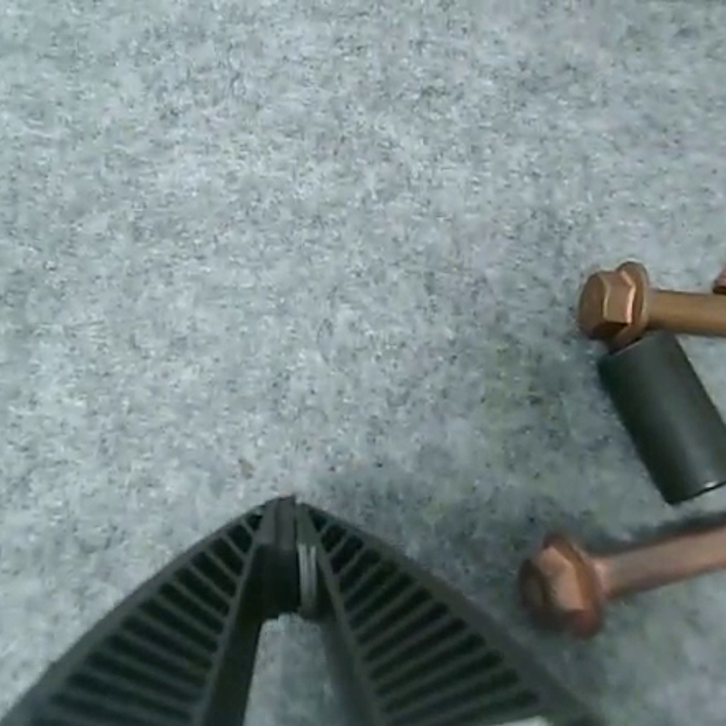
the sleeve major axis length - 3.4 centimeters
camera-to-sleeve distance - 15.7 centimeters
